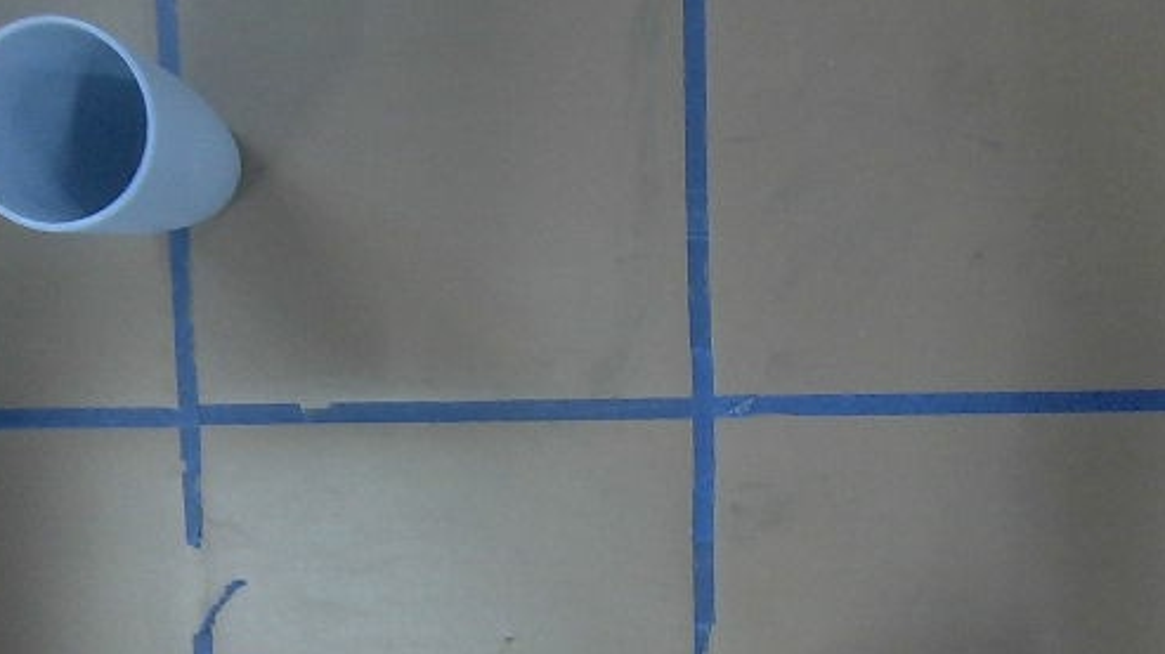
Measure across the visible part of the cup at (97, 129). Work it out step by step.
True size ≈ 7.8 cm
Edge pixels: (35, 227), (143, 59)
Size in the image = √((143 - 35)² + (227 - 59)²) = 200 px
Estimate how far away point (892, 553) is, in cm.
50.5
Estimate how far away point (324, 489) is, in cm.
52.0
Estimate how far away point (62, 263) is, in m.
0.52
